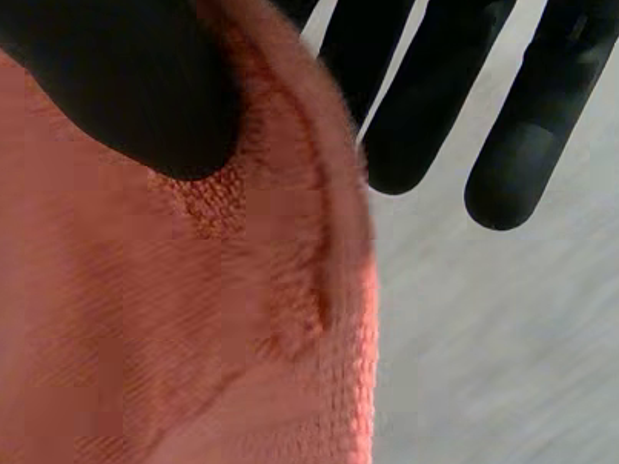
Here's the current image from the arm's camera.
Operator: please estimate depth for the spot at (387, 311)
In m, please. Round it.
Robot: 0.55 meters.
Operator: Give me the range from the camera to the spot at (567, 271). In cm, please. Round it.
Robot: 55 centimeters.
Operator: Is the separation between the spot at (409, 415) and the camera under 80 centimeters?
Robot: Yes.
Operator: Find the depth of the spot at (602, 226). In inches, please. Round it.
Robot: 22 inches.
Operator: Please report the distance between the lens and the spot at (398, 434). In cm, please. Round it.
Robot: 54 centimeters.
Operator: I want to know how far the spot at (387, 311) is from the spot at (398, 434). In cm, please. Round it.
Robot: 11 centimeters.
